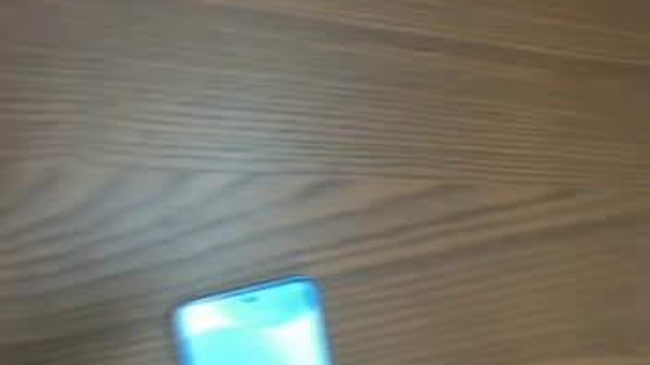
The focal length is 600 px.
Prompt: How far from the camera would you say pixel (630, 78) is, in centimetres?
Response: 45.6 cm

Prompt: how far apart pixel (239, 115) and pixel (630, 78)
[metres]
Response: 0.311 m

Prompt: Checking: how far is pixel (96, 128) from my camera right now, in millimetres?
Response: 294 mm

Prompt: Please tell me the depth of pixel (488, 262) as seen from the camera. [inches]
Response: 15.1 in

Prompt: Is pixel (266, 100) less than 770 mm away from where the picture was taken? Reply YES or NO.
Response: YES

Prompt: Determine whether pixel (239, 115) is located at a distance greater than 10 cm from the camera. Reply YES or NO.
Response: YES

